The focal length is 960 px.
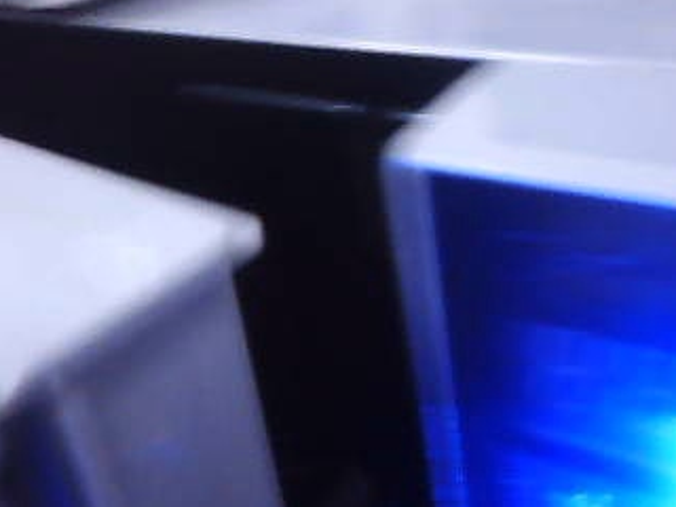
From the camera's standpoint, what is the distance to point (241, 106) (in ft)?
0.54

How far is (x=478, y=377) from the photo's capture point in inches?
4.91

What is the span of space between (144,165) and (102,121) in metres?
0.01

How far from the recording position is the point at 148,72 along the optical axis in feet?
0.57

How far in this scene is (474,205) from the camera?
0.365 ft

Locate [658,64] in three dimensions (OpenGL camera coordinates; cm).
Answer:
(4.4, 2.6, -12.9)

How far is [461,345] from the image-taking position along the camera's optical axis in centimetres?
12.3

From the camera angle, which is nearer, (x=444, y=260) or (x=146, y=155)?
(x=444, y=260)

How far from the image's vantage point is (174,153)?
0.593 feet

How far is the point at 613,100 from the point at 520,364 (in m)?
0.04

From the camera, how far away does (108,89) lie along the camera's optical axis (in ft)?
0.59

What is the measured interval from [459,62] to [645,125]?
0.03 metres

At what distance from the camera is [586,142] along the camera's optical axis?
116 mm

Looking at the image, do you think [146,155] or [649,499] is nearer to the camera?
[649,499]

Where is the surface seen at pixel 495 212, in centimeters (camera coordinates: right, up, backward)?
(1.8, 0.5, -11.0)

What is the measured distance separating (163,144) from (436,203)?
3.21 inches

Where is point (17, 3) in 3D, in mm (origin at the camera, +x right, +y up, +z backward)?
(-58, 46, -179)

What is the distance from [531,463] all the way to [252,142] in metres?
0.07

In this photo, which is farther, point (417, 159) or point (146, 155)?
point (146, 155)

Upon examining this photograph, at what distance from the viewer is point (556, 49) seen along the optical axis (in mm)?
139
